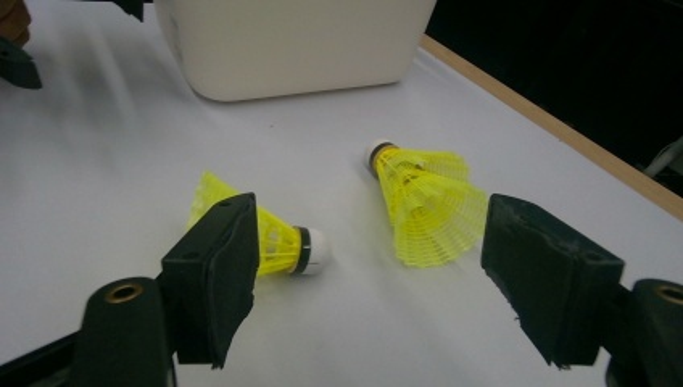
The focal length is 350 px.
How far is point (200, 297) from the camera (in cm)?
6.6
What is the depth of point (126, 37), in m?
0.356
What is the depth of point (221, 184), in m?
0.173
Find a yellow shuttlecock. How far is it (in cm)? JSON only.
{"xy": [427, 221], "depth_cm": 24.6}
